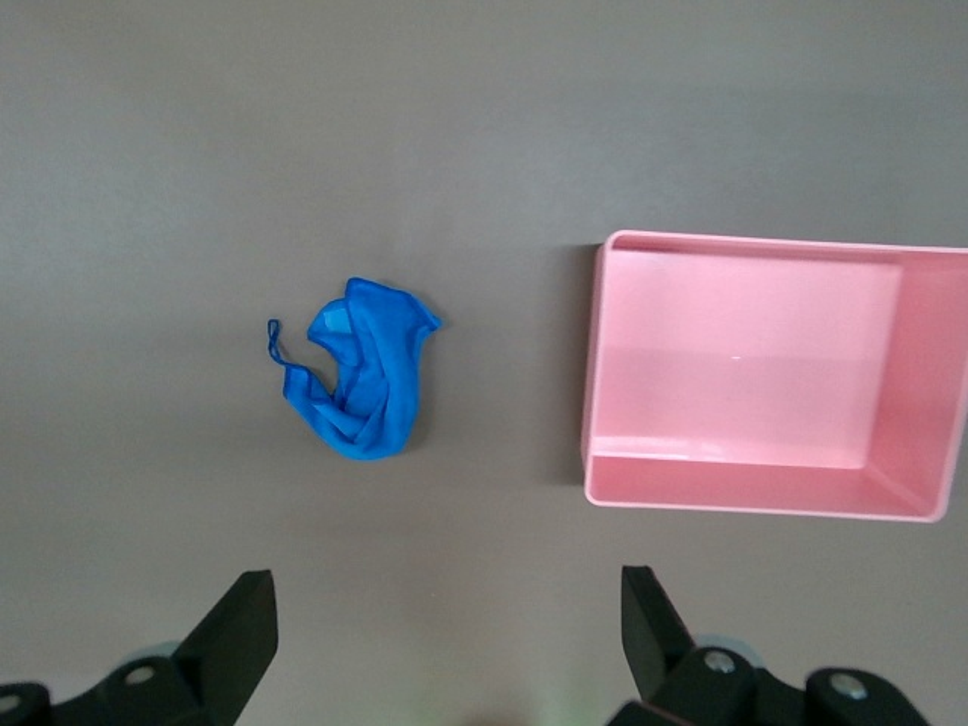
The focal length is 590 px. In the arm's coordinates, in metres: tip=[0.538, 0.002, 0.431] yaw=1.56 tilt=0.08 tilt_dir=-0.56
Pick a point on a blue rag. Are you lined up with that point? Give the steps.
Blue rag: at (374, 328)
Spot straight below the gripper: (490, 344)
Gap right in the image ≈ -0.112 m
Gap up in the image ≈ 0.021 m
Image right, in the arm's axes = (cos(yaw), sin(yaw)) = (cos(1.56), sin(1.56)) = (0.011, 1.000)
Image up, in the arm's axes = (-sin(yaw), cos(yaw)) = (-1.000, 0.011)
Move = gap right * image right + gap up * image up = -0.112 * (0.011, 1.000) + 0.021 * (-1.000, 0.011) = (-0.022, -0.112) m
Goal = tip + move = (0.538, 0.002) + (-0.022, -0.112) = (0.516, -0.110) m
Length of the move = sqrt((-0.022)^2 + (-0.112)^2) = 0.114 m
Lined up (within 0.02 m)? 0.114 >= 0.02, so no
